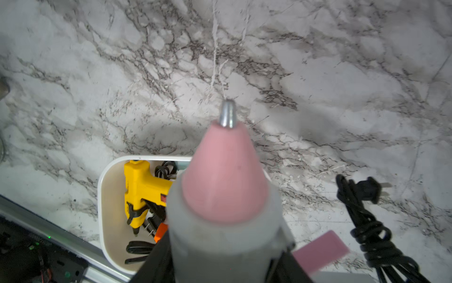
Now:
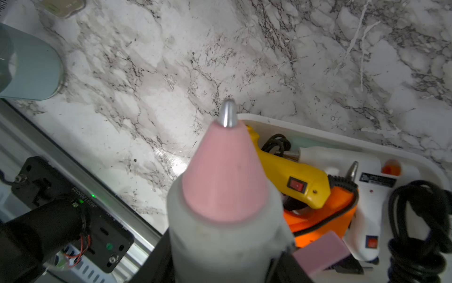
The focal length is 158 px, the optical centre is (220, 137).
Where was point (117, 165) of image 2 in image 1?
[61, 207]
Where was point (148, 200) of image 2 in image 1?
[92, 229]
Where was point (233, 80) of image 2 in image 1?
[134, 122]
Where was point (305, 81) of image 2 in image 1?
[187, 112]
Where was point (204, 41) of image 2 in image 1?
[106, 99]
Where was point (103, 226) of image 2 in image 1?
[59, 259]
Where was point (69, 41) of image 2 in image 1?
[2, 119]
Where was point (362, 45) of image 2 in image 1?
[220, 78]
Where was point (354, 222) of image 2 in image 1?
hidden
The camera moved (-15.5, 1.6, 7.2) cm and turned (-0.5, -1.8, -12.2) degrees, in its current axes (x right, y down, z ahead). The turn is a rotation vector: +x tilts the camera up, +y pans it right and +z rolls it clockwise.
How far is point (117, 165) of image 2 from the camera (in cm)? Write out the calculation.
Same point in image 1: (61, 207)
Lens distortion: small, but non-square pixels can throw off triangulation
Estimated depth: about 23.6 cm
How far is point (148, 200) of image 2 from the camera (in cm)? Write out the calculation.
Same point in image 1: (92, 229)
Lens distortion: small, but non-square pixels can throw off triangulation
Estimated depth: about 23.7 cm
